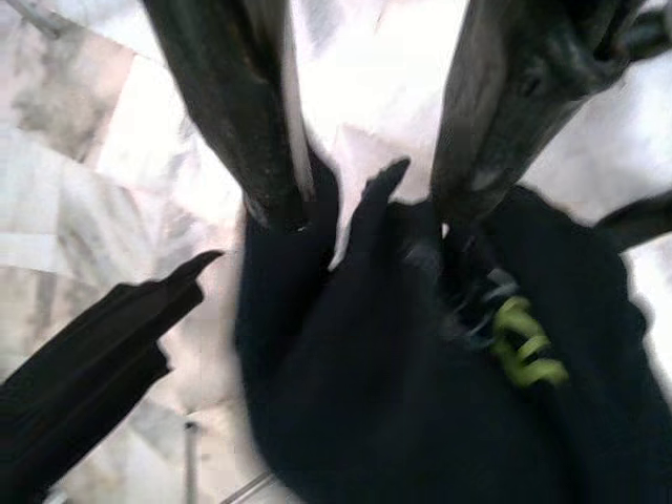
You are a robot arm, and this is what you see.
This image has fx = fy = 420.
the spot at pixel (152,264) observed depth:
106 centimetres
line length the spot at pixel (404,116) to the spot at pixel (27,139):
96 centimetres
the spot at pixel (221,51) / the spot at pixel (653,122) distance:
81 centimetres
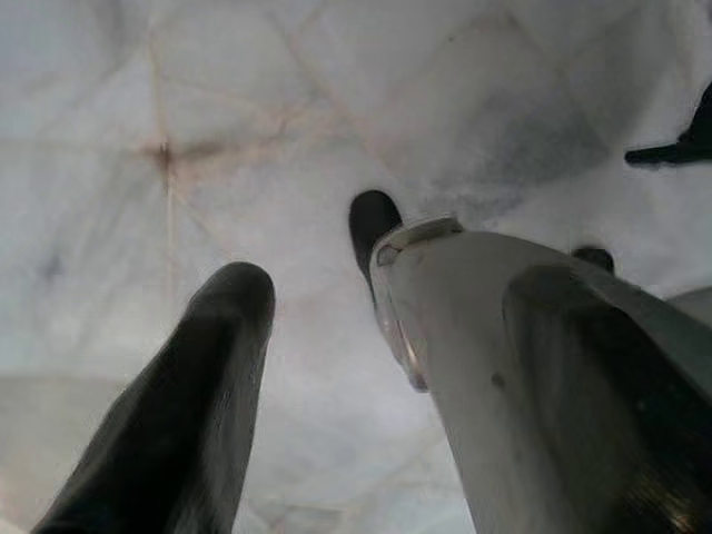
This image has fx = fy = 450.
the spot at pixel (141,21) observed depth:
55 centimetres
line length the spot at pixel (141,21) to the spot at pixel (665,185):
71 centimetres
the spot at pixel (434,67) / the spot at pixel (330,358) distance:
40 centimetres
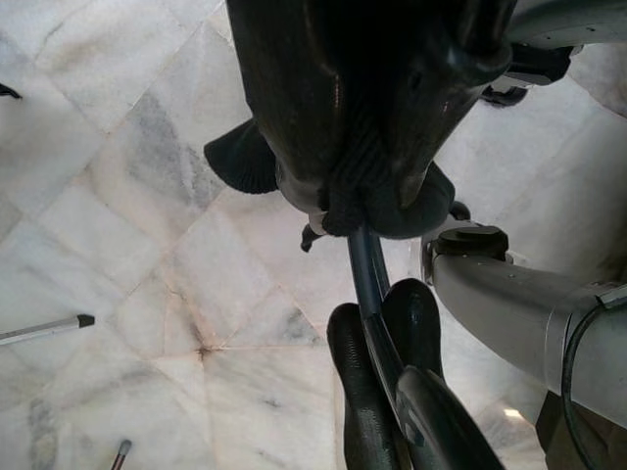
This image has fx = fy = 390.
the spot at pixel (139,133) observed depth:
79 centimetres
line length the spot at pixel (116,60) to the spot at pixel (174,20):
14 centimetres
the spot at pixel (113,275) / the spot at pixel (51,261) distance:
15 centimetres
